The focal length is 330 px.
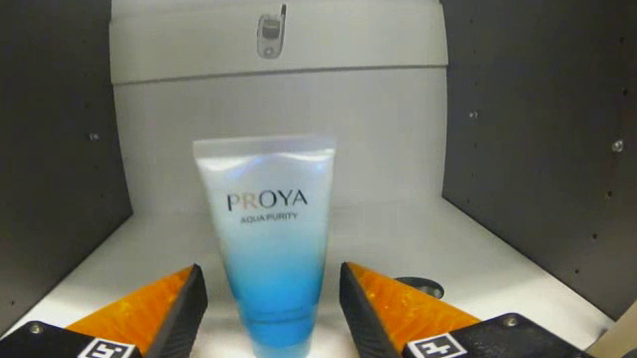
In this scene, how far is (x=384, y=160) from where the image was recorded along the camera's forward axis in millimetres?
324

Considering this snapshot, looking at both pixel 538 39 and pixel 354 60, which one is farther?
pixel 354 60

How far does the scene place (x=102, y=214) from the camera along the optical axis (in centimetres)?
24.9

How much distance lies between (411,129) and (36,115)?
324 millimetres

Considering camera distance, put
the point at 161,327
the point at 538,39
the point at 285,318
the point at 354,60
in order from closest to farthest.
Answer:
the point at 161,327
the point at 285,318
the point at 538,39
the point at 354,60

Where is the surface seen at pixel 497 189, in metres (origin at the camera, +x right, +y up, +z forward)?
(0.152, -0.015, 0.252)

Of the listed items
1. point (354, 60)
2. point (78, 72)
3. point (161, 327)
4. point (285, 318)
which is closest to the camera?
point (161, 327)

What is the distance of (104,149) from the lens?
0.256m

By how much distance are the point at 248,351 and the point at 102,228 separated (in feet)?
0.622

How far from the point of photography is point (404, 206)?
339mm

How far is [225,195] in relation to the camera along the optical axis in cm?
10.6

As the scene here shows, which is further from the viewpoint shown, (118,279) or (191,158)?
(191,158)

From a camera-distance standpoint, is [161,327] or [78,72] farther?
[78,72]

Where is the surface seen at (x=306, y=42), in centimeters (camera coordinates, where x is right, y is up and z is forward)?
(-0.9, 14.0, 27.2)

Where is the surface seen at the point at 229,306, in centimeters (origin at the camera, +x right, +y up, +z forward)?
(-5.4, -9.7, 19.3)

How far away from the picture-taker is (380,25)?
0.905 ft

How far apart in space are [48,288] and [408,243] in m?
0.281

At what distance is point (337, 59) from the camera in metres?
0.280

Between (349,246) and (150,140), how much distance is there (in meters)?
0.213

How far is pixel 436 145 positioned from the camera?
329mm

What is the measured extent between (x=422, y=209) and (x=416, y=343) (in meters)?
0.262

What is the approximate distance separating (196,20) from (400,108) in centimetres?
21.7

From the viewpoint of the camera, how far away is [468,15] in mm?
237
